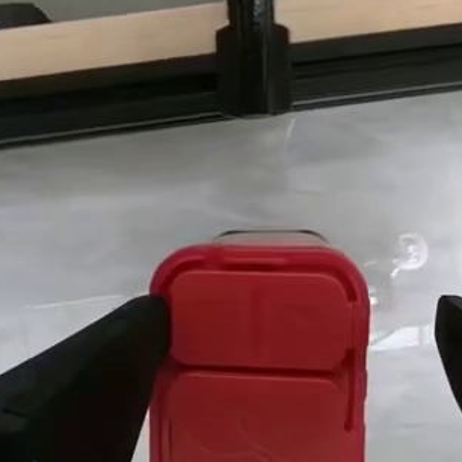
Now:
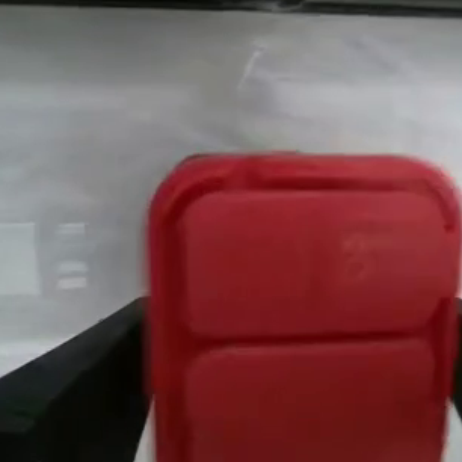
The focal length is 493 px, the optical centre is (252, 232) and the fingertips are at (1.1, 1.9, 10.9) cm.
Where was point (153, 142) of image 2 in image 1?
[195, 223]
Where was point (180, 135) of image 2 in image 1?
[215, 215]
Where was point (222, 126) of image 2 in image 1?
[248, 204]
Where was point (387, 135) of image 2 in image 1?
[380, 195]
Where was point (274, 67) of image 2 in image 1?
[284, 154]
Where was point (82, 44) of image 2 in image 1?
[136, 159]
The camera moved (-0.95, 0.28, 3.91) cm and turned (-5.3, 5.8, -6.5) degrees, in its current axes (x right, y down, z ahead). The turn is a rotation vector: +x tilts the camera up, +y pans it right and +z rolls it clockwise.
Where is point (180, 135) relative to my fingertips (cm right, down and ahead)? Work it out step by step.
Match in image 1: (215, 215)
Lens distortion: small
Without the rotation = (215, 215) rotated by (5.3, -5.8, 6.5) degrees = (169, 162)
Shift in y = 162 − 135 = 27 px
Pixels from centre = 162 − 232 = -70 px
Depth = (focal length × move down − pixels from centre × move ahead) ÷ shift = (493 × 0.28 − (-70) × 3.91) ÷ 27 = (138.04 − (-273.7)) ÷ 27 = 411.74 ÷ 27 = 15.2 cm
Right of the camera = (x − centre x) × depth ÷ focal length = (180 − 252) × 15.2 ÷ 493 = -2.2 cm
Down from the camera = (y − centre y) × depth ÷ focal length = (135 − 232) × 15.2 ÷ 493 = -3.0 cm
Offset = (right, down, depth) − fingertips = (-2.2, -3.0, 15.2) − (1.1, 1.9, 10.9) = (-3.3, -4.9, 4.3) cm
If I closed now, would that point be between the fingertips? no
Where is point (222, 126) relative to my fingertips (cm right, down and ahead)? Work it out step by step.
Match in image 1: (248, 204)
Lens distortion: small
Without the rotation = (248, 204) rotated by (5.3, -5.8, 6.5) degrees = (204, 155)
Shift in y = 155 − 126 = 29 px
Pixels from centre = 155 − 232 = -77 px
Depth = (focal length × move down − pixels from centre × move ahead) ÷ shift = (493 × 0.28 − (-77) × 3.91) ÷ 29 = (138.04 − (-301.07)) ÷ 29 = 439.11 ÷ 29 = 15.1 cm
Right of the camera = (x − centre x) × depth ÷ focal length = (222 − 252) × 15.1 ÷ 493 = -0.9 cm
Down from the camera = (y − centre y) × depth ÷ focal length = (126 − 232) × 15.1 ÷ 493 = -3.2 cm
Offset = (right, down, depth) − fingertips = (-0.9, -3.2, 15.1) − (1.1, 1.9, 10.9) = (-2.0, -5.1, 4.2) cm
If I closed now, would that point be between the fingertips? no
